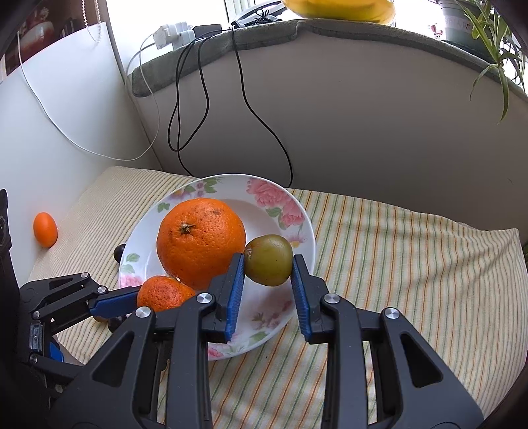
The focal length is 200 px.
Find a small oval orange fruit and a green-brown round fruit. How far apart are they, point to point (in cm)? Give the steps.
Small oval orange fruit: at (162, 292), depth: about 9.5 cm
Green-brown round fruit: at (268, 255), depth: about 10.8 cm
Difference across the image: about 6.2 cm
Depth difference = 10.8 - 9.5 = 1.3 cm
Straight-line distance = sqrt(difference across the image^2 + depth difference^2) = sqrt(6.2^2 + 1.3^2) = 6.3 cm
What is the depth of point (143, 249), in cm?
17.6
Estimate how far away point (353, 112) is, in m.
0.261
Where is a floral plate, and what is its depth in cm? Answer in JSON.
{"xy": [266, 209], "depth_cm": 18.8}
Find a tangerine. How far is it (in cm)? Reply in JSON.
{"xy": [200, 234], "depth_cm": 12.9}
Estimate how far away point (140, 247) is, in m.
0.175
